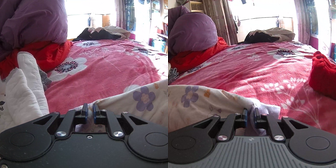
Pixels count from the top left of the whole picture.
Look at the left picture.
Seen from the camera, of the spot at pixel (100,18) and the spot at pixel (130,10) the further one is the spot at pixel (100,18).
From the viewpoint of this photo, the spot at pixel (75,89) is 305 mm away.
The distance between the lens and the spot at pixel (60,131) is 64 mm.
